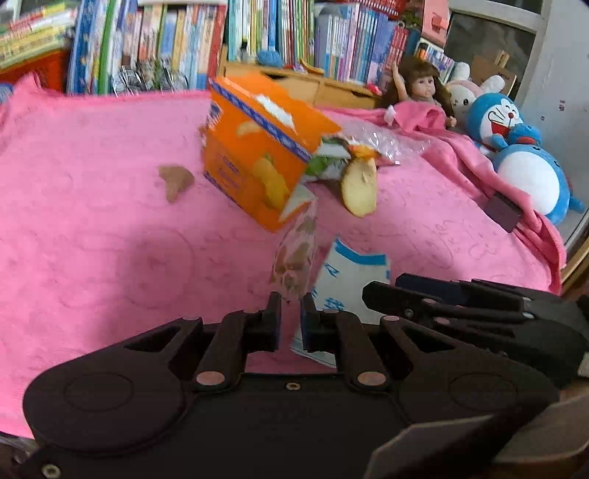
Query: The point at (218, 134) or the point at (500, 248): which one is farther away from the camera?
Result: The point at (500, 248)
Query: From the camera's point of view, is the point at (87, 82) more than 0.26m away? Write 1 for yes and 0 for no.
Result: 1
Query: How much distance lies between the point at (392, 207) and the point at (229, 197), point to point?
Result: 0.204m
